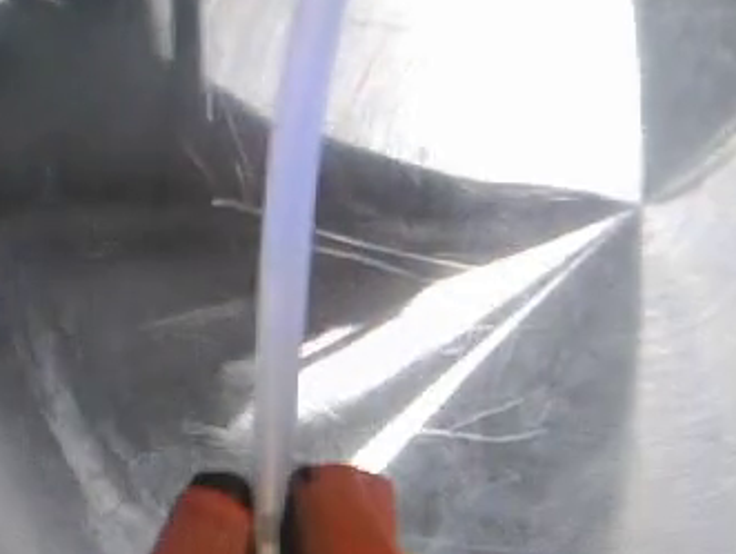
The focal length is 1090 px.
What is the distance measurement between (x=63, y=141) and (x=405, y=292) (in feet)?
0.20

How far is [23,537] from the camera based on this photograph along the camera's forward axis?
18.6cm

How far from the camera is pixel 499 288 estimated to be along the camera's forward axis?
0.606ft

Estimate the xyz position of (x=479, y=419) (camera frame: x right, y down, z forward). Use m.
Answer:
(0.019, 0.024, 0.192)

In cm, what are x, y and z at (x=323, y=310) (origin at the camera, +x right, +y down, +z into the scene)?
(-0.7, 0.6, 18.4)

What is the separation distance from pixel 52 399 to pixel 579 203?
93 millimetres

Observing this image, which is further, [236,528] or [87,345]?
[87,345]

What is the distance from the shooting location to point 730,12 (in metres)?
0.17

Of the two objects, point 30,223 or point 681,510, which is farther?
point 681,510

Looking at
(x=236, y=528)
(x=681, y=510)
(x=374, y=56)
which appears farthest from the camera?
(x=681, y=510)

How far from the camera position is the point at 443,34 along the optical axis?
172 millimetres

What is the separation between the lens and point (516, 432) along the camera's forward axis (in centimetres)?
19.3

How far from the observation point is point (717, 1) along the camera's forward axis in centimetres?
17.3

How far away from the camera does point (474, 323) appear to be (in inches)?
7.33

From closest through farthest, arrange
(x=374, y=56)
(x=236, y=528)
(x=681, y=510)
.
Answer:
(x=236, y=528), (x=374, y=56), (x=681, y=510)

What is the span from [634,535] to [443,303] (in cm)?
5.6

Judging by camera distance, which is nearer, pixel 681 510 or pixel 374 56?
pixel 374 56

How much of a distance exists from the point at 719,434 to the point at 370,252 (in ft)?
0.23

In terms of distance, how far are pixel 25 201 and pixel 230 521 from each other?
0.09 metres

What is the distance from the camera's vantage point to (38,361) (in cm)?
18.0

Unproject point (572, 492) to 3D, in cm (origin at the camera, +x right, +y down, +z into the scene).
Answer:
(3.6, 3.8, 19.7)

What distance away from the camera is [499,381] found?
190 millimetres
